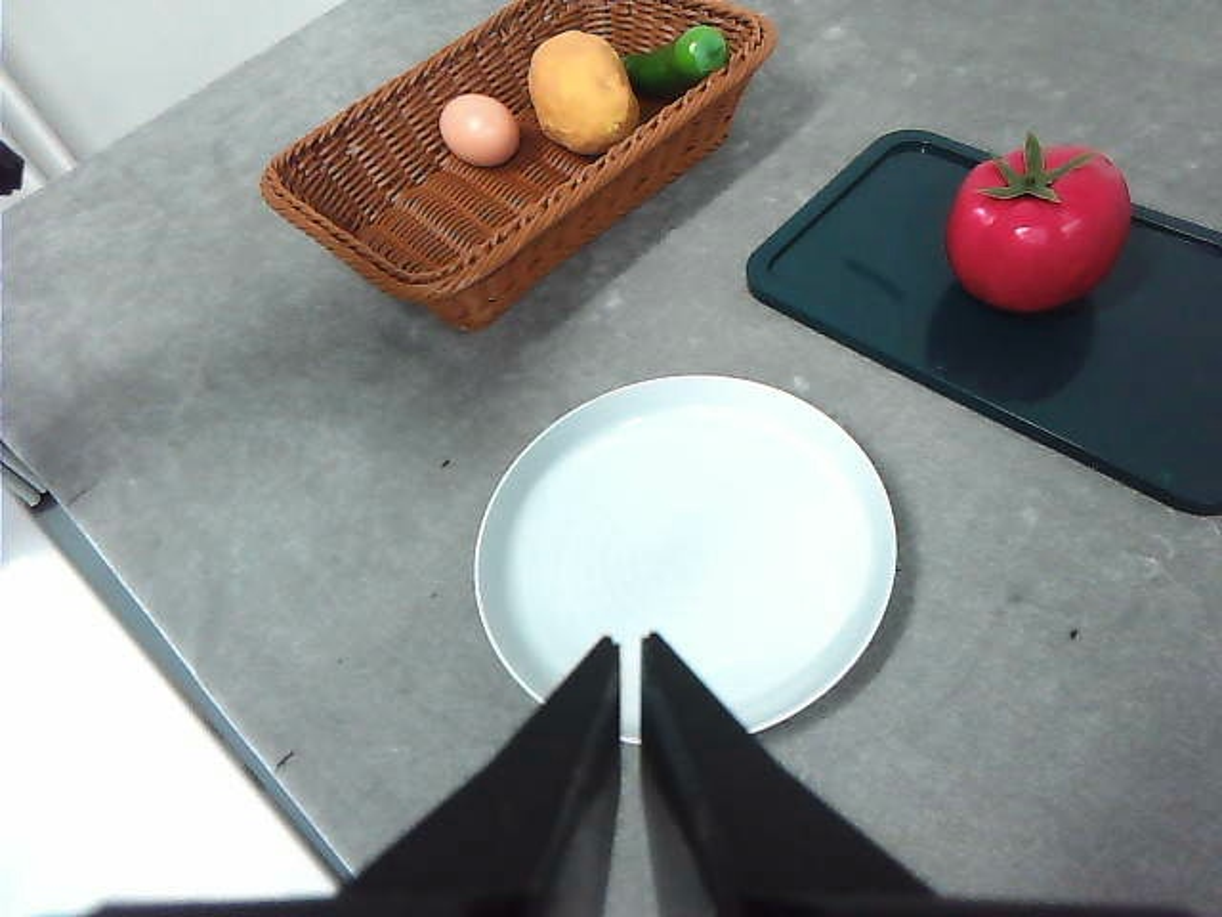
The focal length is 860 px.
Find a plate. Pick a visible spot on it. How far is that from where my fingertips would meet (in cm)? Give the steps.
Where the fingertips would meet: at (633, 663), depth ≈ 12.3 cm
Plate: at (686, 547), depth ≈ 39.4 cm
Ahead = object depth − fingertip depth = 39.4 − 12.3 = 27.1 cm
Right of the fingertips ≈ 2.7 cm
Down from the fingertips ≈ 1.2 cm
Distance = √(ahead² + right² + down²) = √(27.1² + 2.7² + 1.2²) = 27.3 cm
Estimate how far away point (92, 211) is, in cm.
66.0
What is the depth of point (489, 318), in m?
0.50
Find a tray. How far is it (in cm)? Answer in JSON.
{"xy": [879, 268], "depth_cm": 47.3}
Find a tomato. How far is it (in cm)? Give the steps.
Location: (1037, 226)
Opposite edges: (1016, 310), (1058, 145)
Span in the image = √((1058 − 1016)² + (310 − 145)²) = 170 px
Real span ≈ 7.9 cm
Distance from the camera = focal length × real span ÷ span in the image = 860 × 7.9 ÷ 170 = 40.0 cm
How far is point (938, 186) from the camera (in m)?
0.50
